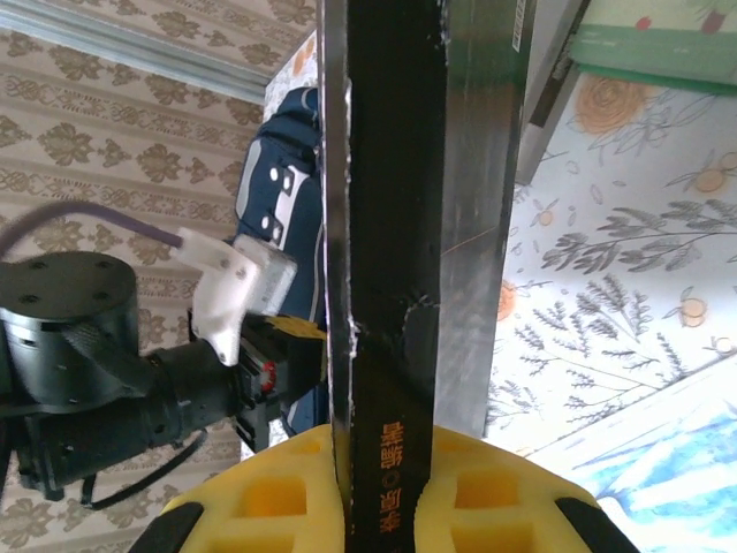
1. From the camera's point of view, is point x=382, y=370 more than 100 millimeters away?
A) No B) Yes
A
2. distance from point x=274, y=398 to point x=625, y=241?
A) 102 millimeters B) 1078 millimeters C) 225 millimeters D) 492 millimeters
C
3. Which one is deeper in the image, point x=607, y=491 or point x=274, y=398?
A) point x=274, y=398 B) point x=607, y=491
A
4. depth of point x=625, y=241
A) 773 millimeters B) 240 millimeters C) 523 millimeters D) 354 millimeters
B
